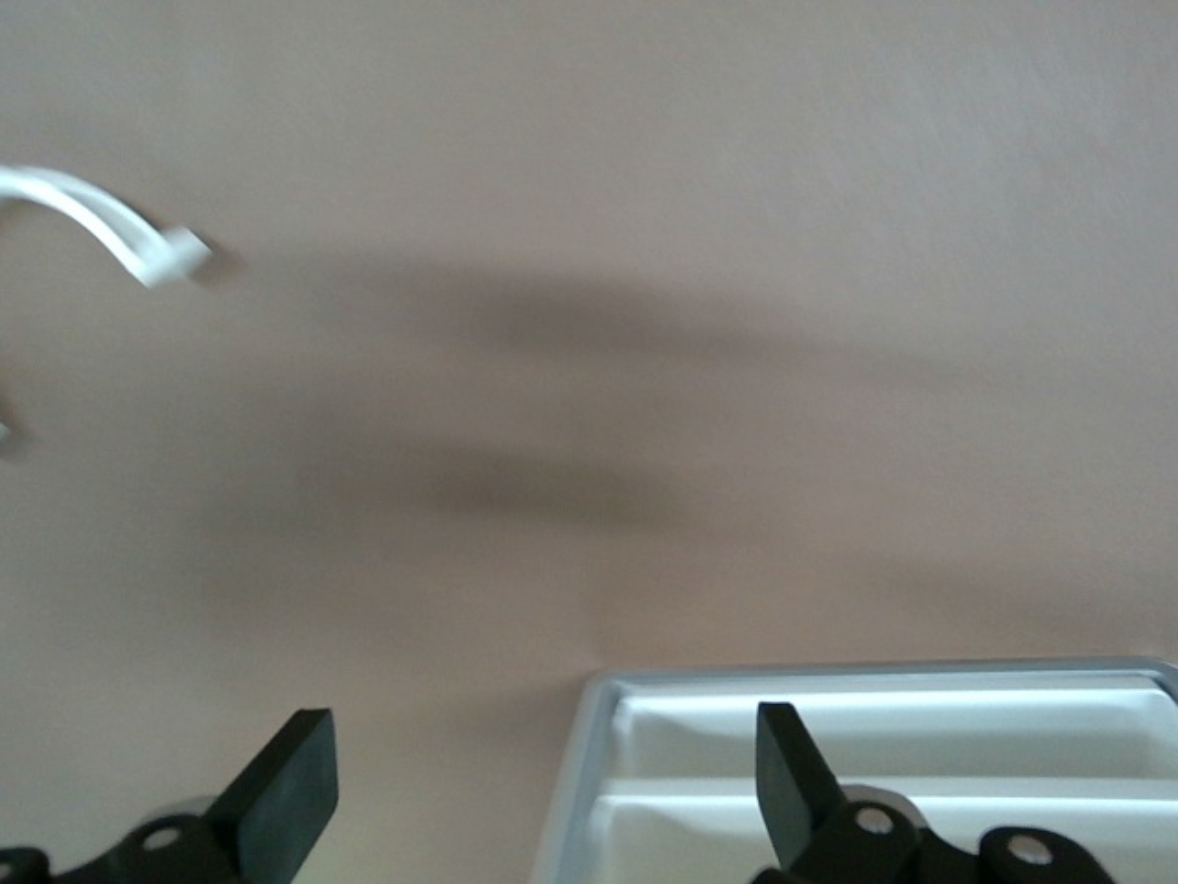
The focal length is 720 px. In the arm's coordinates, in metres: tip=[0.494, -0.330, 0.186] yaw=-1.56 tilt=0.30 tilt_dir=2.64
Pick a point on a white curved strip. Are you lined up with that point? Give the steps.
White curved strip: pixel (157, 256)
Where the gripper would land: (632, 442)
Gap right in the image ≈ -0.226 m
Gap up in the image ≈ 0.089 m
Image right, in the arm's axes = (cos(yaw), sin(yaw)) = (cos(-1.56), sin(-1.56)) = (0.011, -1.000)
Image up, in the arm's axes = (-sin(yaw), cos(yaw)) = (1.000, 0.011)
Move = gap right * image right + gap up * image up = -0.226 * (0.011, -1.000) + 0.089 * (1.000, 0.011) = (0.087, 0.227) m
Target = tip + move = (0.494, -0.330) + (0.087, 0.227) = (0.581, -0.103) m
Distance to move = sqrt(0.087^2 + 0.227^2) = 0.243 m
Lined up (within 0.02 m)? 0.243 >= 0.02, so no
